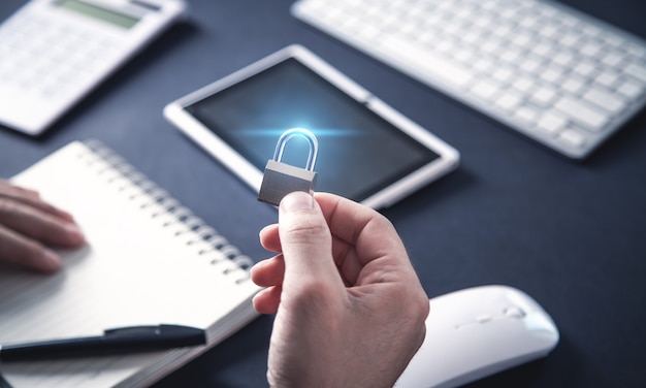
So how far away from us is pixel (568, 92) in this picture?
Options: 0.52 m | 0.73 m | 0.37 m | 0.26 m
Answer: 0.73 m
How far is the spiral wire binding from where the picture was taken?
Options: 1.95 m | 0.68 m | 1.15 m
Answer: 0.68 m
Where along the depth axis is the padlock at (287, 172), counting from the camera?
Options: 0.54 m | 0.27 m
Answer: 0.54 m
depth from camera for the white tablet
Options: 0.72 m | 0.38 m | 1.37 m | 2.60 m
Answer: 0.72 m
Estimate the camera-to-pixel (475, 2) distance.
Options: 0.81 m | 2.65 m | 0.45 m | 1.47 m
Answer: 0.81 m
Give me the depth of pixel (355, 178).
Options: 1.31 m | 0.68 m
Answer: 0.68 m
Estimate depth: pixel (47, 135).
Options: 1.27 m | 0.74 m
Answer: 0.74 m
